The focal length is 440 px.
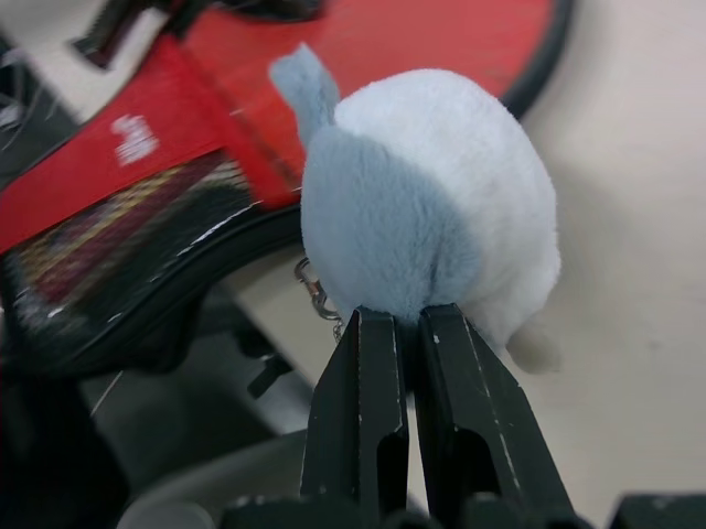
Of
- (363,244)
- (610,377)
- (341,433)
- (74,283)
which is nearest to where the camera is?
(341,433)

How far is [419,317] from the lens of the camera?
8.3 centimetres

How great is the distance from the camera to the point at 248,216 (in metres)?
0.183

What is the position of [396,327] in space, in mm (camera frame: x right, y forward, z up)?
(9, 80, -12)

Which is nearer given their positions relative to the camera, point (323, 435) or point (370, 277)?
point (323, 435)

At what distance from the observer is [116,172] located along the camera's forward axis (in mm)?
207

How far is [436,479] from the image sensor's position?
0.223ft

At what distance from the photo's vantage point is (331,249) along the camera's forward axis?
90 millimetres

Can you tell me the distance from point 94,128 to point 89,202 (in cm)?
4.1

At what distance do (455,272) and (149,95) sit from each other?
0.194 metres

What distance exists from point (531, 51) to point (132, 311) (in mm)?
206

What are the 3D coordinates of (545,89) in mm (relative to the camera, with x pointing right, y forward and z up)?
(87, 189, 77)

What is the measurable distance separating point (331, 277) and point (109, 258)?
152mm

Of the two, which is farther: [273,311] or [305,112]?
[273,311]

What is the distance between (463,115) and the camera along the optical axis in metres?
0.091

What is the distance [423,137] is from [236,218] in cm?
11.5

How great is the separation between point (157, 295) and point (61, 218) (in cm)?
7.0

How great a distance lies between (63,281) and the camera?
20.6 cm

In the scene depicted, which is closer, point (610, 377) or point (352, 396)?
point (352, 396)

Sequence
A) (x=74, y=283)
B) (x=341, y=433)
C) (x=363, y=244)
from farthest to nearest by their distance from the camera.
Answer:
(x=74, y=283) > (x=363, y=244) > (x=341, y=433)

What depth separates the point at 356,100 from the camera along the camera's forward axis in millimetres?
97

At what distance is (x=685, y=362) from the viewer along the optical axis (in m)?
0.155

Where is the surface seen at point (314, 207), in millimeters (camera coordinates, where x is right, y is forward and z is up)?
(-7, 93, 12)
